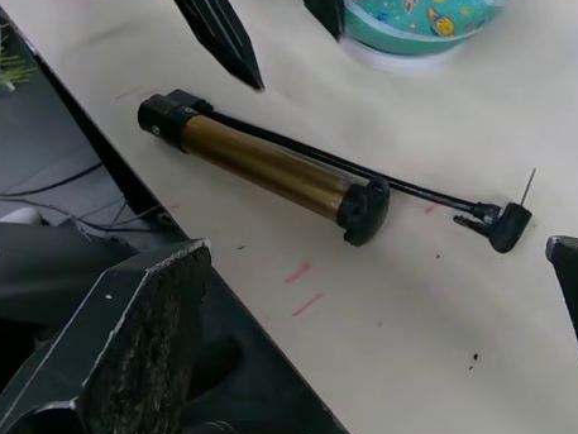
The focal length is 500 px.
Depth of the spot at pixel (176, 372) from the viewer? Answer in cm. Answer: 8
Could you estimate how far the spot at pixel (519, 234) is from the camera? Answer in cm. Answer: 29
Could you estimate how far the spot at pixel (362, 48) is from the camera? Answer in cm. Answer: 40
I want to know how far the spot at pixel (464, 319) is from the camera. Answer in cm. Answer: 28
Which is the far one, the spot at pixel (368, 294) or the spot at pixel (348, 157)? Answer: spot at pixel (348, 157)
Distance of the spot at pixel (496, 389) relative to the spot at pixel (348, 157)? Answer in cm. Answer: 18
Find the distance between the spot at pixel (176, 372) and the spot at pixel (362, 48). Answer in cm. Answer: 36
